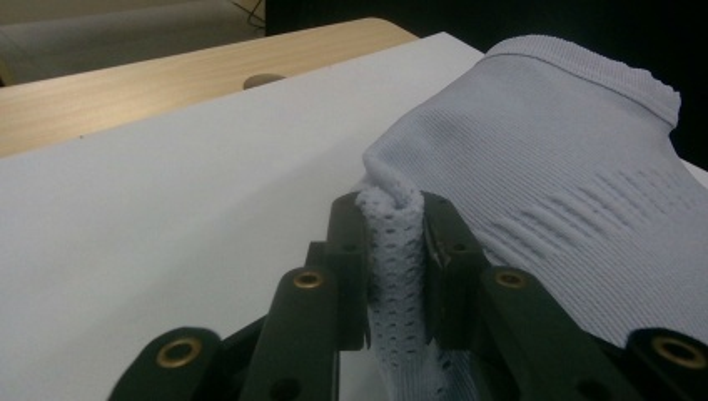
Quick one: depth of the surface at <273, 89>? About 27.9 cm
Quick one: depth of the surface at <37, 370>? About 12.9 cm
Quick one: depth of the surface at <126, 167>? About 19.7 cm
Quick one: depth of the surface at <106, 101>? About 26.2 cm
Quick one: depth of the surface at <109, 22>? About 150.6 cm
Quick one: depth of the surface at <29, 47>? About 127.7 cm
